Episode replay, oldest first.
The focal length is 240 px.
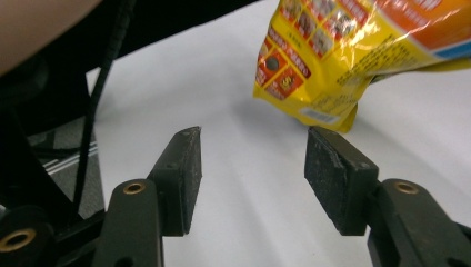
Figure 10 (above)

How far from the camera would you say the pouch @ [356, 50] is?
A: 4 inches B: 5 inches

B

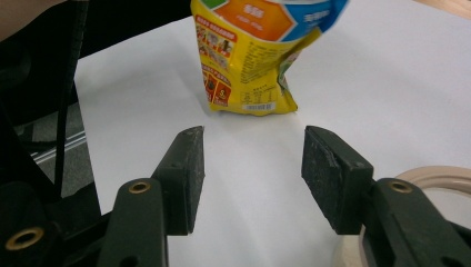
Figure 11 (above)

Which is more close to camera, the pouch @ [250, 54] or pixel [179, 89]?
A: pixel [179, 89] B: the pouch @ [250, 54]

B

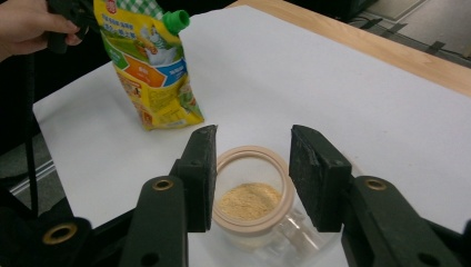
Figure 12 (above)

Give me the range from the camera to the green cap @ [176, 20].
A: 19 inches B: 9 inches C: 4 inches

B

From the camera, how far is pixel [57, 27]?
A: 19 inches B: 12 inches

B

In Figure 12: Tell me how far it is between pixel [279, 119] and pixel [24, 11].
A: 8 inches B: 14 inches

B

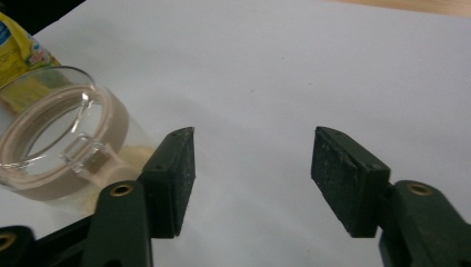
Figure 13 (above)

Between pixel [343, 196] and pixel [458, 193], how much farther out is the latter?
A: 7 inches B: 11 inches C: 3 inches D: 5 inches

C

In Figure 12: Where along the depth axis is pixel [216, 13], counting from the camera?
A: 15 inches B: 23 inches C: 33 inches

B

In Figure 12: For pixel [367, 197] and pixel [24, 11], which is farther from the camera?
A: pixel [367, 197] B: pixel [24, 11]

B

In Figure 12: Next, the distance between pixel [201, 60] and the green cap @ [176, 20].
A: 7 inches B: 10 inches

B

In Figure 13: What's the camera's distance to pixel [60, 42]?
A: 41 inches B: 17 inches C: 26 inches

B

